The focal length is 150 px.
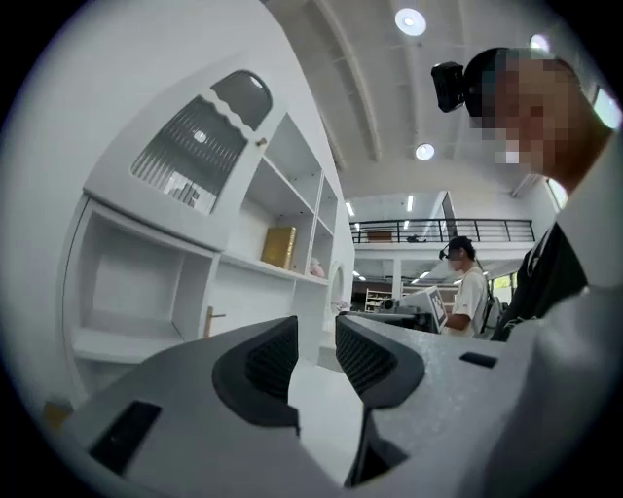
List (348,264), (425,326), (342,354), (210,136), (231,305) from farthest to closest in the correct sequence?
(348,264)
(231,305)
(210,136)
(425,326)
(342,354)

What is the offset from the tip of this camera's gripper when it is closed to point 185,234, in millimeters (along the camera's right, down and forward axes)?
(-253, -75, 118)

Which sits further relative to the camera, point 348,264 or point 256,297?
point 348,264

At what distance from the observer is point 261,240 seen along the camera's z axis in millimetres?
721

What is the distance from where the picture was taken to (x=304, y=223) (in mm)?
727

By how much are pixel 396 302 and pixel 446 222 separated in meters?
5.311

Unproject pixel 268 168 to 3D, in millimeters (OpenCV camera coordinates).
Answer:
(-154, -263, 452)

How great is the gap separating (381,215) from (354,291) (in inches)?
146.62

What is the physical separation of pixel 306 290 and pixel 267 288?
27.6 centimetres

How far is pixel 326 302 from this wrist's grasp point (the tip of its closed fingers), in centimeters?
81.5

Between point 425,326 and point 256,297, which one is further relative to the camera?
point 256,297

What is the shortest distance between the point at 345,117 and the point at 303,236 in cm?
463.8

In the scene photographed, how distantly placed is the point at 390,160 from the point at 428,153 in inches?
54.91

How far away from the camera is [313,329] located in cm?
84.0

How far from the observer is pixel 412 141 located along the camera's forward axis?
338.4 centimetres

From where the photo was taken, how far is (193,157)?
0.735ft

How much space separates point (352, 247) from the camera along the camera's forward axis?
253.7cm

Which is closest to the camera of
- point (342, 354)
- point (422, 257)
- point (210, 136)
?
point (342, 354)

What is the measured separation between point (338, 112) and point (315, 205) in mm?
4447

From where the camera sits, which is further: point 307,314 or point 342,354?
point 307,314

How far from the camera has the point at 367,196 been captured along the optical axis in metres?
5.237

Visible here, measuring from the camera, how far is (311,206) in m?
0.750

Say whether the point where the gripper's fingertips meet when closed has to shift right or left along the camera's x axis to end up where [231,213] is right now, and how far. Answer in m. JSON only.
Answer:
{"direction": "left", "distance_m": 0.203}

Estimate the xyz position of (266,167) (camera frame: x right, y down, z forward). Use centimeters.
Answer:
(-16.0, -26.5, 44.8)

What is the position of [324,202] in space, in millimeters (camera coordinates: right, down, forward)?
(81, -326, 1071)

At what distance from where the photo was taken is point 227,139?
0.939 feet

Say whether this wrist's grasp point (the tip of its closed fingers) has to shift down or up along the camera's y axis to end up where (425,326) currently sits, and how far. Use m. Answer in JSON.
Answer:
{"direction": "down", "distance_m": 0.062}
